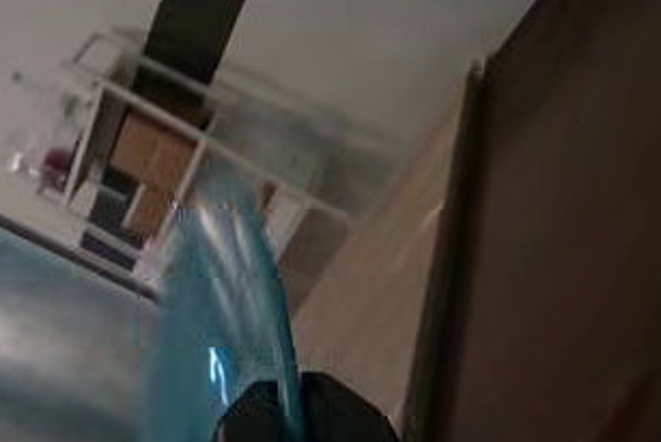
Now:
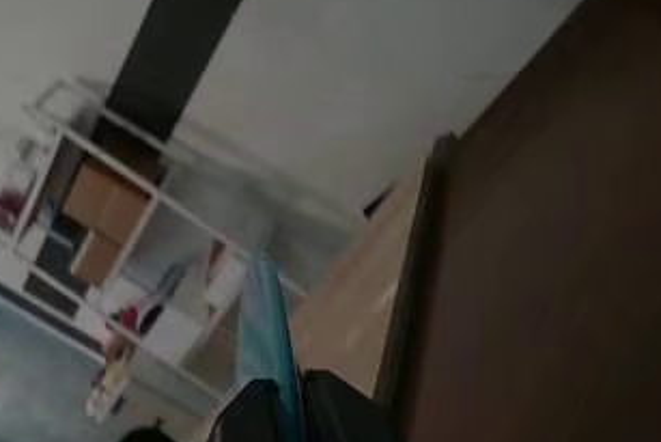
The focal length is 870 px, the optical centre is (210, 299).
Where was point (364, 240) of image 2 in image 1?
[408, 165]
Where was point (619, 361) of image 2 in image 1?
out of view
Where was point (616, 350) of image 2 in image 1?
out of view
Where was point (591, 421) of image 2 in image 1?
[648, 327]
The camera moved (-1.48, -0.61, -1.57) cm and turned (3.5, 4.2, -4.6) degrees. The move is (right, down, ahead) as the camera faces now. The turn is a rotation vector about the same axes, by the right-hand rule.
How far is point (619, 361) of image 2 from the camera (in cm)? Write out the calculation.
Same point in image 1: out of view, so can't triangulate
Depth ≈ 32.5 cm
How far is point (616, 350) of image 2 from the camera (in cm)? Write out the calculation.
Same point in image 1: out of view, so can't triangulate
Depth ≈ 33.0 cm
